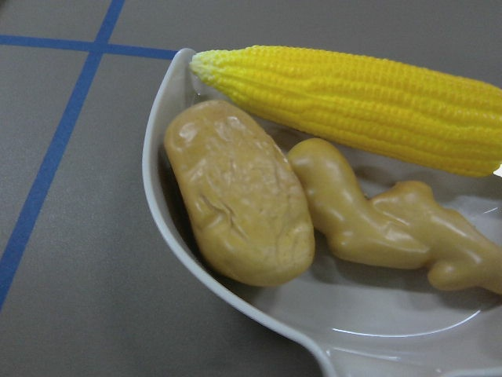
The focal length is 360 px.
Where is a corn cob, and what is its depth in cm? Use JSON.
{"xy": [409, 113], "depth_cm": 18.0}
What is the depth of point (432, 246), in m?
0.17
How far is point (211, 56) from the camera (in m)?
0.18
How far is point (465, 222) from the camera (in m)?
0.17
